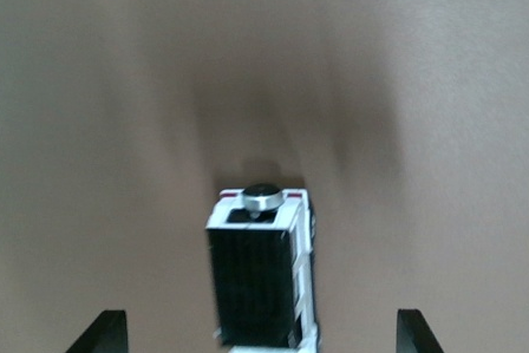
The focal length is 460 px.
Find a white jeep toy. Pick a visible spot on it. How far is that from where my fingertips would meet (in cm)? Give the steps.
Where the fingertips would meet: at (263, 318), depth: about 16.4 cm
White jeep toy: at (260, 226), depth: about 22.4 cm
Ahead = object depth - fingertip depth = 22.4 - 16.4 = 6.0 cm
Right of the fingertips: about -0.5 cm
Down from the fingertips: about -2.3 cm
Straight-line distance = sqrt(ahead^2 + right^2 + down^2) = sqrt(6.0^2 + (-0.5)^2 + (-2.3)^2) = 6.4 cm
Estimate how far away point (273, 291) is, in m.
0.231
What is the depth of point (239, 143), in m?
0.260
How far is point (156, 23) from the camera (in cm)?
24.9
